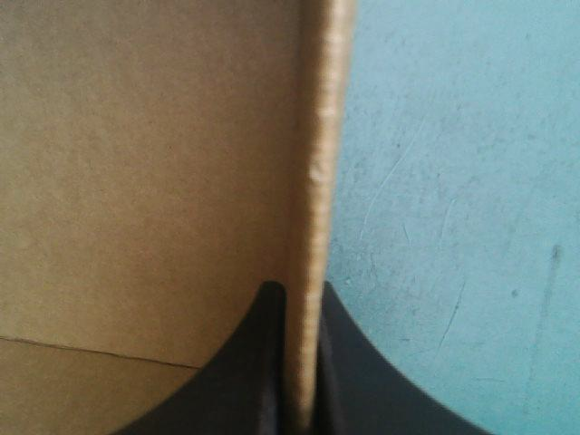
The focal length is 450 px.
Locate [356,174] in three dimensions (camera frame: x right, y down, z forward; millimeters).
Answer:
(43, -14, 283)

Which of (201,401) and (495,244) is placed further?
(495,244)

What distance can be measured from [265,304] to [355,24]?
0.786 ft

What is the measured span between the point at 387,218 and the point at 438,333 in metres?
0.076

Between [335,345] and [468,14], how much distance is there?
0.282 m

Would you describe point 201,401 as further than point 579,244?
No

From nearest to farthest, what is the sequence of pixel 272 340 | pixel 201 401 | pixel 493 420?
pixel 201 401
pixel 272 340
pixel 493 420

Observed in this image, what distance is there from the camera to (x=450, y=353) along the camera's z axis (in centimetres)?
27.3

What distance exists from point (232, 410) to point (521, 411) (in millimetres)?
272

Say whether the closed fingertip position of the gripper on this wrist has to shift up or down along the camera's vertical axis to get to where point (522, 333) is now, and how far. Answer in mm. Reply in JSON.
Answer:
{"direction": "down", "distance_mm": 52}

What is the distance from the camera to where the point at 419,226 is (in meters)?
0.281

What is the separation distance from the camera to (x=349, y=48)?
0.284m

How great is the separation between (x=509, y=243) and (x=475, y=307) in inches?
1.80

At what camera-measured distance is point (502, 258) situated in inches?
11.04

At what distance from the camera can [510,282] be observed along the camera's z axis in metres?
0.279

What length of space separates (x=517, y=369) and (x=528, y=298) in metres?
0.043

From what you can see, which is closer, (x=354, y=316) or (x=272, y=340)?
(x=272, y=340)

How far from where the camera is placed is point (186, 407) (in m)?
0.066

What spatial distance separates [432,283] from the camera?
27.7cm

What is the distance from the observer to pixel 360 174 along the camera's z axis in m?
0.283

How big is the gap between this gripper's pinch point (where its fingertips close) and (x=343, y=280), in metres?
0.157

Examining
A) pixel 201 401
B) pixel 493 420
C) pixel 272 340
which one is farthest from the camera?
pixel 493 420

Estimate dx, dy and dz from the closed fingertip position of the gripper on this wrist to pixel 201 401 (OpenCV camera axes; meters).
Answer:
(-0.014, -0.002, -0.055)

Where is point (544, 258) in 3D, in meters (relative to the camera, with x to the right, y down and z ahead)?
(0.159, 0.039, 0.281)

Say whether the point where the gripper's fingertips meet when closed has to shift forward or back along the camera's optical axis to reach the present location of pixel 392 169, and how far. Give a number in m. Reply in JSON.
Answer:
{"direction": "forward", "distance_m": 0.162}

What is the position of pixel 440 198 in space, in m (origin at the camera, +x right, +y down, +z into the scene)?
(0.096, 0.001, 0.283)

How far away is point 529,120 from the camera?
0.291m
